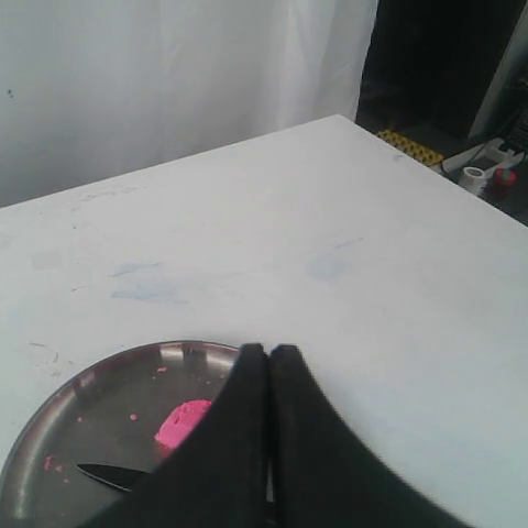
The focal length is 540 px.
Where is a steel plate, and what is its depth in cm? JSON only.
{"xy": [103, 418], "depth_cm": 44.9}
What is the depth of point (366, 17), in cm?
100.7
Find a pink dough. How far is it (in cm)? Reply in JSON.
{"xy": [187, 415], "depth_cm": 45.1}
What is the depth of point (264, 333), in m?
0.547
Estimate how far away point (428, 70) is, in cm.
267.3
